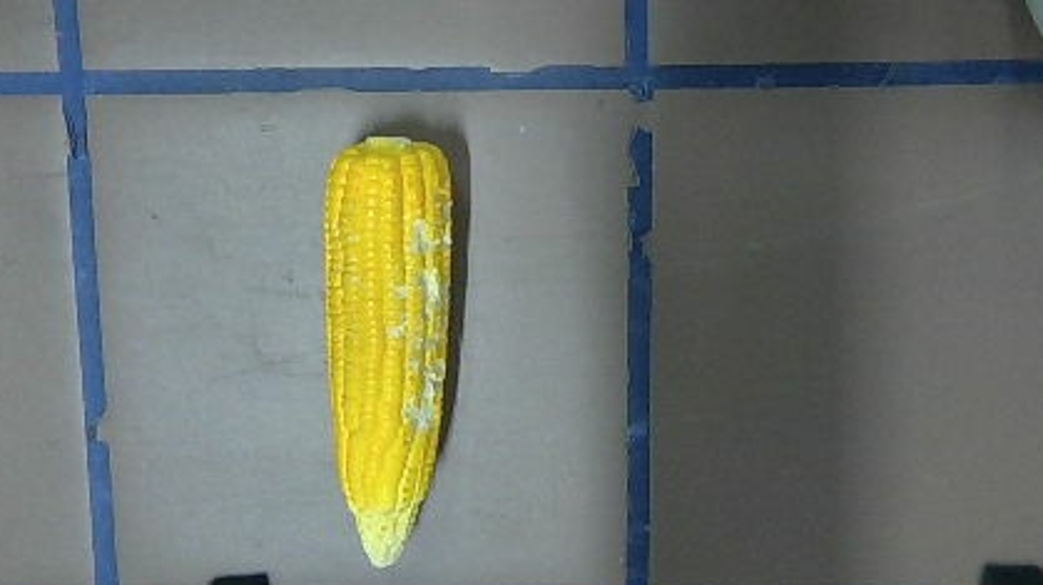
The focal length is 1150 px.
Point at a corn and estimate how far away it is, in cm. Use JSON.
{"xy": [389, 192], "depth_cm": 44.8}
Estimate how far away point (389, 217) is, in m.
0.45
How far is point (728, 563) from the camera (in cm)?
51.9
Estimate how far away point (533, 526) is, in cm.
51.8
